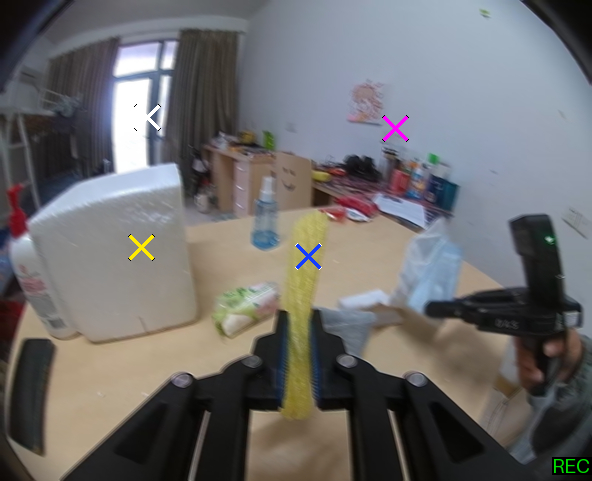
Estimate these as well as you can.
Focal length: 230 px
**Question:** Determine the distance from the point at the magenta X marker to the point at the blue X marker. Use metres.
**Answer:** 1.372

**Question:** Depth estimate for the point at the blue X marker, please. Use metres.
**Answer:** 0.109

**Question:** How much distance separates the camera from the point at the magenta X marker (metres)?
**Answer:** 1.096

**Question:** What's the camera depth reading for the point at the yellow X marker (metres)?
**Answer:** 0.169

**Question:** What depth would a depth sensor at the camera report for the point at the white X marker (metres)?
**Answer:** 2.356

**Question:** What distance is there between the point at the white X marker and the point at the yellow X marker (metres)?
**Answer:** 3.665

